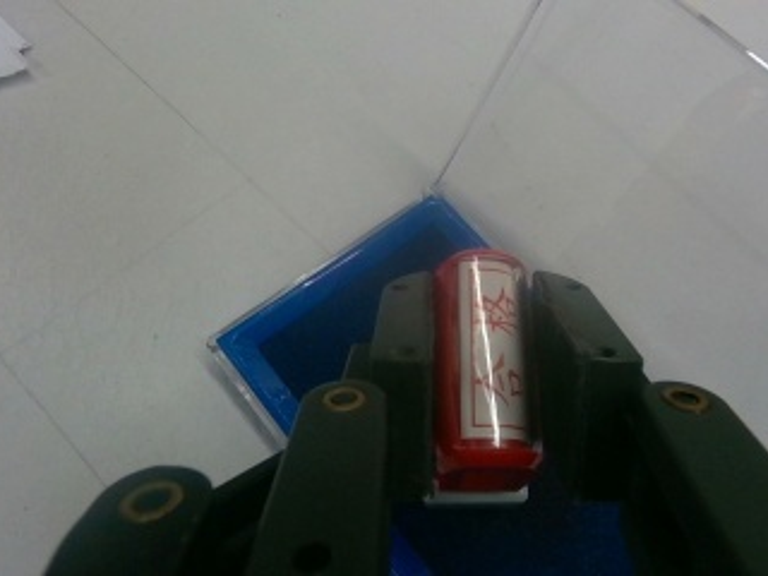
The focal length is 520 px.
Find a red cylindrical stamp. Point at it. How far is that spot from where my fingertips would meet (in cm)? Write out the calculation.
Where the fingertips would meet: at (477, 317), depth: about 11.2 cm
Red cylindrical stamp: at (488, 454), depth: about 8.5 cm
Ahead = object depth - fingertip depth = 8.5 - 11.2 = -2.7 cm
Right of the fingertips: about 0.0 cm
Down from the fingertips: about 2.1 cm
Distance = sqrt(ahead^2 + right^2 + down^2) = sqrt((-2.7)^2 + 0.0^2 + 2.1^2) = 3.4 cm
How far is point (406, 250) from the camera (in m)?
0.165
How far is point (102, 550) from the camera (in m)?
0.051
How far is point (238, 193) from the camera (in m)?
0.184
